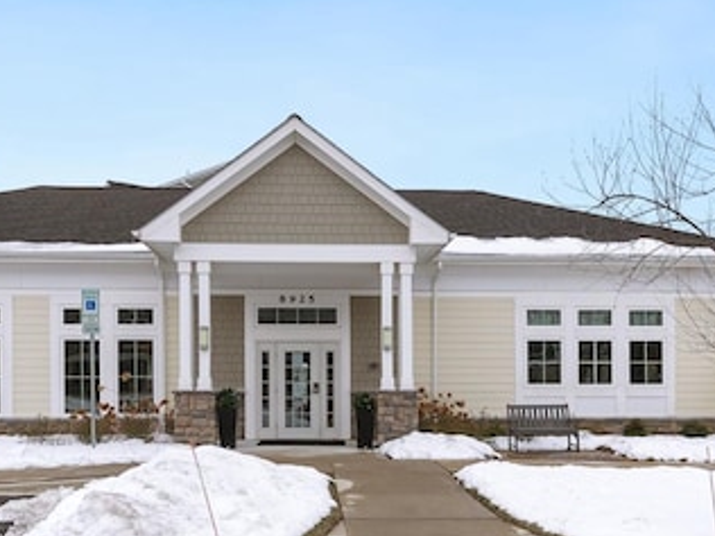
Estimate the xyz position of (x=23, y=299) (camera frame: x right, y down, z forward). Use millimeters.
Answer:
(-7098, 672, 18659)

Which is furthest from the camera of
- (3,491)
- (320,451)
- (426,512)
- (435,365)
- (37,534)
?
(435,365)

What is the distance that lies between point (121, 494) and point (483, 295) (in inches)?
524

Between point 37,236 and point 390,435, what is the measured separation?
9.04 m

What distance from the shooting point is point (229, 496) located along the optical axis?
8881 millimetres

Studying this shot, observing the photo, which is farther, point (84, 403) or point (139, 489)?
point (84, 403)

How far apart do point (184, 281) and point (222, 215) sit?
143 cm

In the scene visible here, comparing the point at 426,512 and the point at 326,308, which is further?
the point at 326,308

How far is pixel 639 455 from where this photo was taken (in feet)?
54.2

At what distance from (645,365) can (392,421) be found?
6454 millimetres

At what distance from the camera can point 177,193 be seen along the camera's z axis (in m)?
24.4

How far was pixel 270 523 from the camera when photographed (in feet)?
27.2

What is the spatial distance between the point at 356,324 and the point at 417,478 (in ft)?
23.0

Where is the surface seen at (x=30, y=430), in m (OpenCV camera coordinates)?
(-6.78, 3.38, 18.14)

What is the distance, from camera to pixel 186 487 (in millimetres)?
8394

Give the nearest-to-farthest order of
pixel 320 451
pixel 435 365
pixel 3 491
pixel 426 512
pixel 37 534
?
1. pixel 37 534
2. pixel 426 512
3. pixel 3 491
4. pixel 320 451
5. pixel 435 365

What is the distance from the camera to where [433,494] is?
11.3m

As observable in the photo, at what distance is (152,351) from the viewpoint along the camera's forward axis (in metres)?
18.9

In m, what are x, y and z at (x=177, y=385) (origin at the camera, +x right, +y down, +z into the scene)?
(-3.73, 2.44, 18.47)

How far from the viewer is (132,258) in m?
18.7

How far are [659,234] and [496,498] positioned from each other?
11736mm

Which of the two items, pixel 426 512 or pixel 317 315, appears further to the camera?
pixel 317 315

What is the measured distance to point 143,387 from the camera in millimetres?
18863
